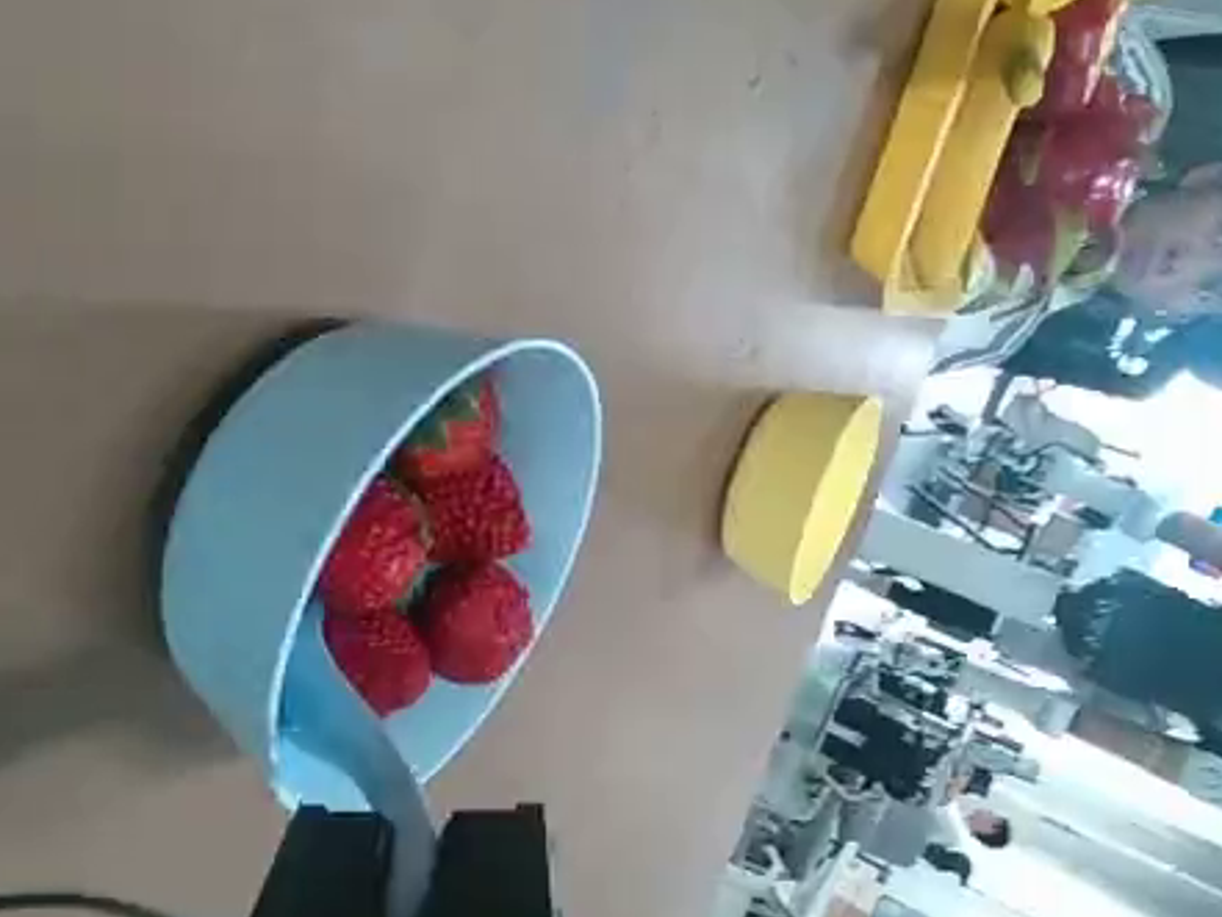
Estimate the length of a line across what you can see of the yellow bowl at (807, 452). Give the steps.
Physical span ~ 10.3 cm
Edges: (758, 581), (833, 393)
Apparent span = sqrt((833 - 758)**2 + (581 - 393)**2) = 202 px
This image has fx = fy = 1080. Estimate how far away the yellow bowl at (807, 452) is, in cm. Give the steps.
Distance = focal length * physical span / apparent span = 1080 * 10.3 / 202 = 55.1 cm
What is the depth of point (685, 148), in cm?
36.6
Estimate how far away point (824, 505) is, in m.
0.614
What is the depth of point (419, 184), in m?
0.253
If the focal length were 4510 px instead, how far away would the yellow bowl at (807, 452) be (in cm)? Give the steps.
Distance = focal length * physical span / apparent span = 4510 * 10.3 / 202 = 230.0 cm
